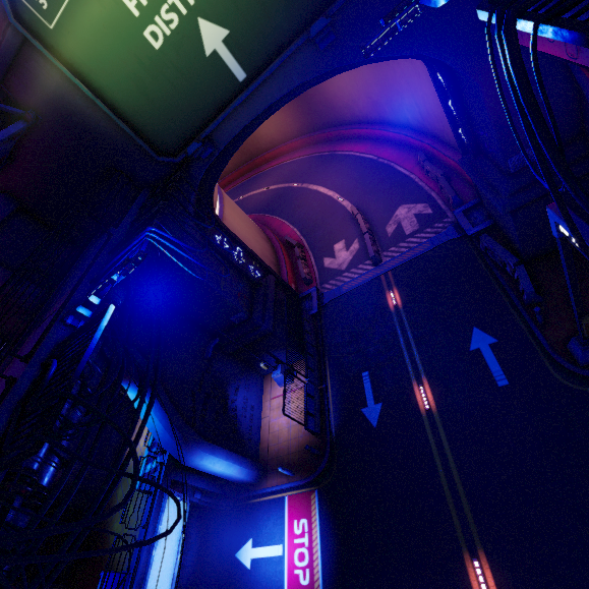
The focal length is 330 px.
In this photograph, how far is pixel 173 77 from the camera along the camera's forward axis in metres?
9.62

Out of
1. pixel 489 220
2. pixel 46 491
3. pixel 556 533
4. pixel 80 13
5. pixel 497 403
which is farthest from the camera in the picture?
pixel 489 220

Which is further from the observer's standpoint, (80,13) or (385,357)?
(385,357)

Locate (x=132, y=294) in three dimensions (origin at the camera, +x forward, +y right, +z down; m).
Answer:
(11.26, -5.68, 0.00)

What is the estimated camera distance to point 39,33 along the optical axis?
29.0 feet

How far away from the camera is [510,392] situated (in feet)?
41.4

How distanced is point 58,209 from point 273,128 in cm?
3631

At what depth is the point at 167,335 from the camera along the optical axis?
1653 cm

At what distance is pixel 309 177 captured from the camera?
119ft

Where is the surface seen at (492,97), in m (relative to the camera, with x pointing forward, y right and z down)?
(10.75, 6.37, -6.35)

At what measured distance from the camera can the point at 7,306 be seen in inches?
461

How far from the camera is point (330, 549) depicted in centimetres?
1320

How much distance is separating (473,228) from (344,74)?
19.2m

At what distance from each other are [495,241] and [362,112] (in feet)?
69.0

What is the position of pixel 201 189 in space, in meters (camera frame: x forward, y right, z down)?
(15.51, -4.45, -4.99)

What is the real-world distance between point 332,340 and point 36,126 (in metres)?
16.6

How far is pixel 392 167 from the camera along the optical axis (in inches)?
1064

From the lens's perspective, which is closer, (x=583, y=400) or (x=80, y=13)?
(x=80, y=13)

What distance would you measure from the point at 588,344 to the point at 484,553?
7.64m

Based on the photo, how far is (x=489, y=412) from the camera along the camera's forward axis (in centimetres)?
1262

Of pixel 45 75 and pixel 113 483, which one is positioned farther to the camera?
pixel 45 75

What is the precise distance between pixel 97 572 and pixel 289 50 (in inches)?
857

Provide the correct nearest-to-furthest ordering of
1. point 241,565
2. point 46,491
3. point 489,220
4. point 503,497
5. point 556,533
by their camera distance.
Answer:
point 46,491 → point 556,533 → point 503,497 → point 241,565 → point 489,220
